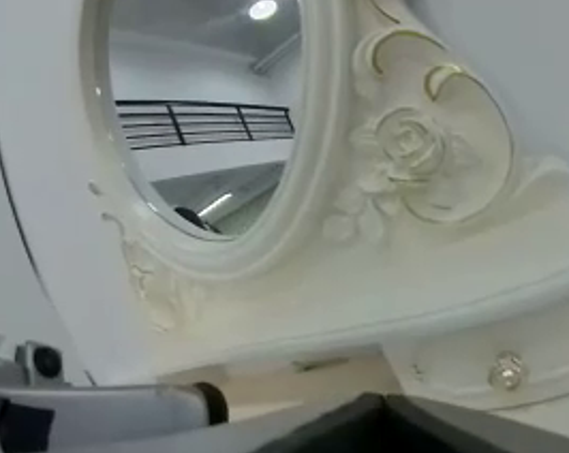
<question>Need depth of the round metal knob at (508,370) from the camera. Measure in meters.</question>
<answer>0.151 m</answer>
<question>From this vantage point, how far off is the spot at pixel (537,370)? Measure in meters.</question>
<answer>0.140 m</answer>
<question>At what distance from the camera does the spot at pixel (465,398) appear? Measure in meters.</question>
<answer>0.175 m</answer>
